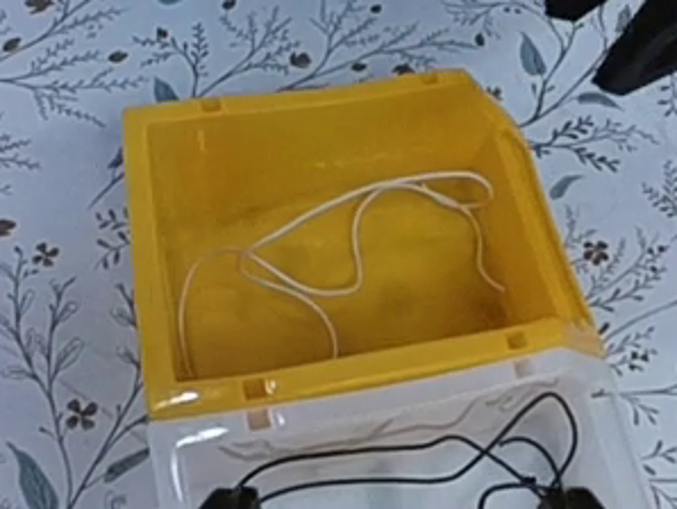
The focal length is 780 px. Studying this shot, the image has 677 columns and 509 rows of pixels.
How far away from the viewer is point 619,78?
22.1 cm

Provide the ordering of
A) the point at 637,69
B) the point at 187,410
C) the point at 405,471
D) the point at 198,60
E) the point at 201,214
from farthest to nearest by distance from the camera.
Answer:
the point at 198,60 → the point at 201,214 → the point at 405,471 → the point at 187,410 → the point at 637,69

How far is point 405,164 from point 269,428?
152 millimetres

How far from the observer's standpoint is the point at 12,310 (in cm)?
32.5

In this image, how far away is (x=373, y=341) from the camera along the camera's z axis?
0.334 metres

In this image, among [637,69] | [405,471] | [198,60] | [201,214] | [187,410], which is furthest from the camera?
[198,60]

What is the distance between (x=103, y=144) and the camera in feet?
1.197

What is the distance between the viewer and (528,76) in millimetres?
411

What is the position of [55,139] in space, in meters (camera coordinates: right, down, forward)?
(-0.140, -0.053, 0.362)

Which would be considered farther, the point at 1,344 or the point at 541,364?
the point at 1,344

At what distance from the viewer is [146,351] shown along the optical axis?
0.245 meters

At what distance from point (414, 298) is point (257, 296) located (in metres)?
0.069

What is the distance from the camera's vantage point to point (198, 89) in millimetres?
384

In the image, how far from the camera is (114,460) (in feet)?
0.998

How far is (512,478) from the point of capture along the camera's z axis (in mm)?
313

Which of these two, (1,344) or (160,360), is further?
(1,344)

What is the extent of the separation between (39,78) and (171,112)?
13.6 centimetres

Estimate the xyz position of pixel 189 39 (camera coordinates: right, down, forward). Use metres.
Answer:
(-0.081, -0.113, 0.397)

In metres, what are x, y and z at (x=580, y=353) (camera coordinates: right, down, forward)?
(0.084, 0.036, 0.264)

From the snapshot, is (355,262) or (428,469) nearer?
(428,469)

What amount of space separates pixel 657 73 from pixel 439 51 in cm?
20.4

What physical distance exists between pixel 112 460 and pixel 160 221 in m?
0.103

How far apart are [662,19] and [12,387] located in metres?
0.286
